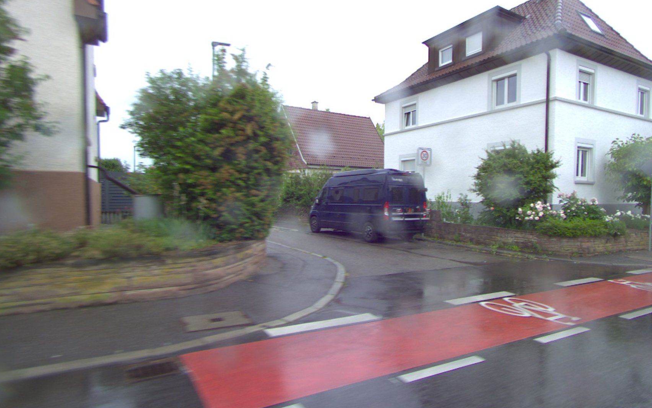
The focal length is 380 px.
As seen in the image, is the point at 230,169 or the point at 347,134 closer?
the point at 230,169

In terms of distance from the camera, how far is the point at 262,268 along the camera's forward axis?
279 inches

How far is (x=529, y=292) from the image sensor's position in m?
11.8

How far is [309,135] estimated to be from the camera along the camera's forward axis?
102 ft

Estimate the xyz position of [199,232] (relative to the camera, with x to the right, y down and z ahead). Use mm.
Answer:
(-2232, 490, 6706)

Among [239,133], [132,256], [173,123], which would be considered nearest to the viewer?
[132,256]

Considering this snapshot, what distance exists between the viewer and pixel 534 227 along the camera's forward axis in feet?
38.2

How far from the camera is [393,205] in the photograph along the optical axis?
13.2 metres

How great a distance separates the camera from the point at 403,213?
43.7 feet

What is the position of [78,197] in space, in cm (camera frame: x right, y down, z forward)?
(-438, -11, 672)

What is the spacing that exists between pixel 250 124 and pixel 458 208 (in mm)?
11932

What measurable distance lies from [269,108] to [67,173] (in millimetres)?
3663

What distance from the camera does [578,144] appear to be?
1473 centimetres

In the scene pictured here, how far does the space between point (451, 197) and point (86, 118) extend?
1499cm

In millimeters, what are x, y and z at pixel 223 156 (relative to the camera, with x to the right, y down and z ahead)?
(-1856, -824, 6864)

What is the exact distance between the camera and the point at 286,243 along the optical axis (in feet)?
35.5

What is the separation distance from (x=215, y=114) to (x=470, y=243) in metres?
9.40

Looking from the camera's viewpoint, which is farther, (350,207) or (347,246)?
(350,207)

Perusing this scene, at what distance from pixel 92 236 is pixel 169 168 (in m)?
1.96

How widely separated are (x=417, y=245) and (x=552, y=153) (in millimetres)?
6371

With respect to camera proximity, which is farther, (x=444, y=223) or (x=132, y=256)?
(x=444, y=223)

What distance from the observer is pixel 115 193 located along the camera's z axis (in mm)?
19109

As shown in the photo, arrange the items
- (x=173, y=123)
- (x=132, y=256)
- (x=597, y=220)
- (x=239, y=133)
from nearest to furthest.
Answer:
1. (x=132, y=256)
2. (x=239, y=133)
3. (x=173, y=123)
4. (x=597, y=220)
